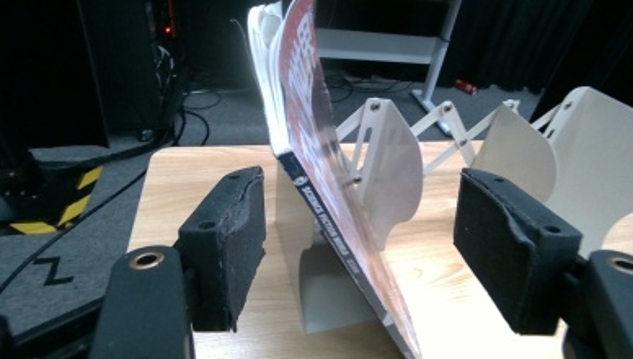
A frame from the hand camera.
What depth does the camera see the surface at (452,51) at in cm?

Approximately 226.2 cm.

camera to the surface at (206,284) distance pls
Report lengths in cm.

Approximately 7.3 cm.

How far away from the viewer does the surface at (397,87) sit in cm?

Approximately 225.3 cm.

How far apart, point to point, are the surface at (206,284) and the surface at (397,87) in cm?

Approximately 233.0 cm.

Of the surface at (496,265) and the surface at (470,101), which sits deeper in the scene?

The surface at (470,101).

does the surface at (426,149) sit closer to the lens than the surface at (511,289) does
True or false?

False.

